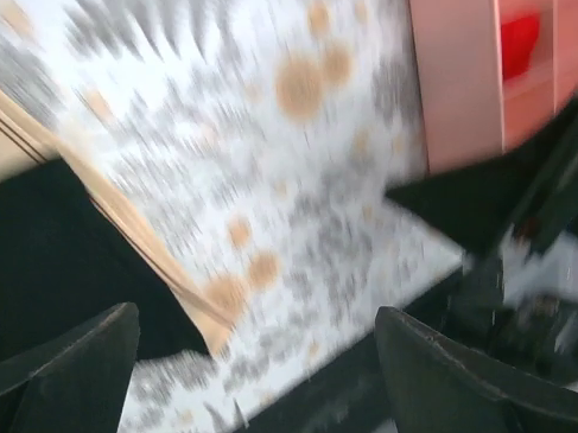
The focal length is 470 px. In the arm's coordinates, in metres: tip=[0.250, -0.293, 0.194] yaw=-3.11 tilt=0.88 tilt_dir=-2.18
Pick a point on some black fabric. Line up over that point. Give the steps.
Black fabric: at (1, 266)
Where the gripper would land: (99, 240)
Error right in the image ≈ -0.053 m
Error up in the image ≈ -0.008 m
Image right, in the arm's axes = (cos(yaw), sin(yaw)) = (cos(-3.11), sin(-3.11)) = (-1.000, -0.032)
Image up, in the arm's axes = (-sin(yaw), cos(yaw)) = (0.032, -1.000)
Move = error right · image right + error up · image up = -0.053 · (-1.000, -0.032) + (-0.008) · (0.032, -1.000) = (0.053, 0.010) m
Goal = tip + move = (0.250, -0.293) + (0.053, 0.010) = (0.303, -0.283) m
Distance to move = √(0.053² + 0.010²) = 0.054 m
Lined up before moving (within 0.02 m)? 0.054 ≥ 0.02, so no
